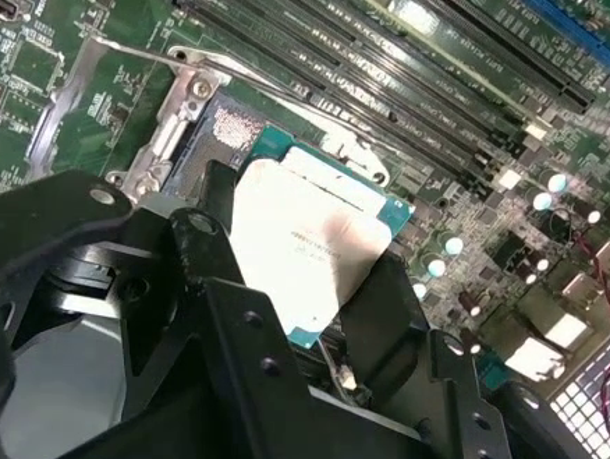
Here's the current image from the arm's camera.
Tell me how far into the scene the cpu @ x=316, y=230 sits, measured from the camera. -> Roughly 5.8 in from the viewpoint.
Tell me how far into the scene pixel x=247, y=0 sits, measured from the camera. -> Roughly 8.0 in from the viewpoint.
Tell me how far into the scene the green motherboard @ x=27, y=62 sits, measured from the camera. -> Roughly 8.0 in from the viewpoint.
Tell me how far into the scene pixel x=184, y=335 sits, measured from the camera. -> Roughly 3.6 in from the viewpoint.
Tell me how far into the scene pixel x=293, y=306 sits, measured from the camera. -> Roughly 6.1 in from the viewpoint.
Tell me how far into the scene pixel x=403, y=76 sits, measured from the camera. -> Roughly 8.7 in from the viewpoint.
